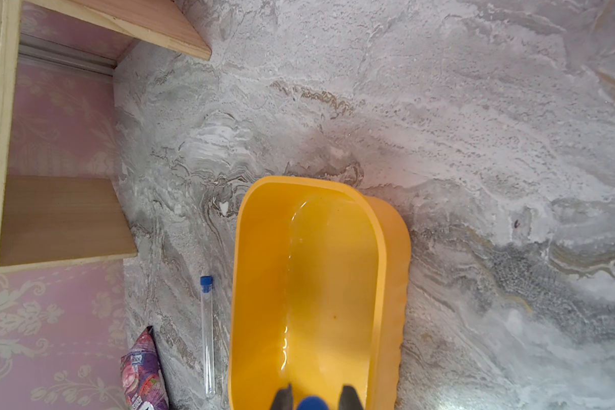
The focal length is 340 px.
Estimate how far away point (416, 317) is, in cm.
27.9
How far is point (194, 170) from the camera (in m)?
0.510
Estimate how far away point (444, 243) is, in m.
0.263
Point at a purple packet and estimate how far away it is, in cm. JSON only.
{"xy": [143, 382], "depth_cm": 57.7}
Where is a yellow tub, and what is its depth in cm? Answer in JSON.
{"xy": [322, 239], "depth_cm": 34.0}
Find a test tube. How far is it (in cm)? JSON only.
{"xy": [204, 279], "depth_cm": 47.6}
